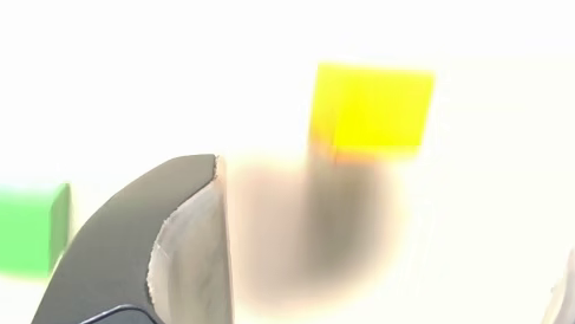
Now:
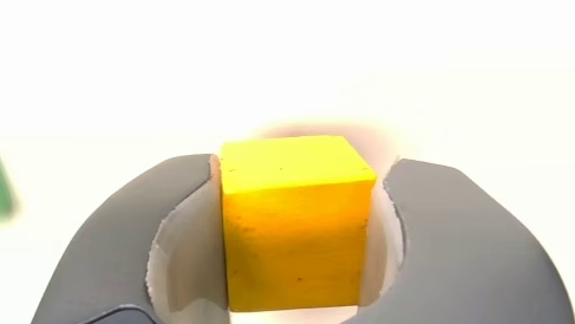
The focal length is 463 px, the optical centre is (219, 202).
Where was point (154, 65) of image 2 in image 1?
[243, 165]
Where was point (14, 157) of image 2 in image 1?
[87, 202]
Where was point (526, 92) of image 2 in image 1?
[504, 267]
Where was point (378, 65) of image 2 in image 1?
[412, 218]
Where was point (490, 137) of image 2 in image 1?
[469, 292]
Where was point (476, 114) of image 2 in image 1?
[466, 273]
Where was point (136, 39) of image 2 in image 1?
[237, 140]
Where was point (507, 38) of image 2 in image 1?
[505, 226]
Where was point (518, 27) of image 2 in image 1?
[515, 221]
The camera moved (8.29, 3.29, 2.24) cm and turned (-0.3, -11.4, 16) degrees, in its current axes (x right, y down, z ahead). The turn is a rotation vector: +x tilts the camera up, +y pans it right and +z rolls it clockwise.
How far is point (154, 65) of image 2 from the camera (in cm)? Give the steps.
Same point in image 1: (243, 165)
Lens distortion: small
Corrected for the turn = (243, 165) rotated by (0.3, 11.4, -16) degrees = (324, 143)
Parallax in x = 324 - 154 = 170 px
Pixels from centre = 324 - 219 = 105 px
Depth = (focal length · move right - pixels from centre · move ahead) / parallax = (463 · 8.29 - 105 · 2.24) / 170 = (3838.27 - 235.2) / 170 = 3603.07 / 170 = 21.2 cm
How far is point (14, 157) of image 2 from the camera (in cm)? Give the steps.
Same point in image 1: (87, 202)
Lens distortion: small
Corrected for the turn = (87, 202) rotated by (0.3, 11.4, -16) degrees = (186, 222)
Parallax in x = 186 - 14 = 172 px
Pixels from centre = 186 - 219 = -33 px
Depth = (focal length · move right - pixels from centre · move ahead) / parallax = (463 · 8.29 - (-33) · 2.24) / 172 = (3838.27 - (-73.92)) / 172 = 3912.19 / 172 = 22.7 cm
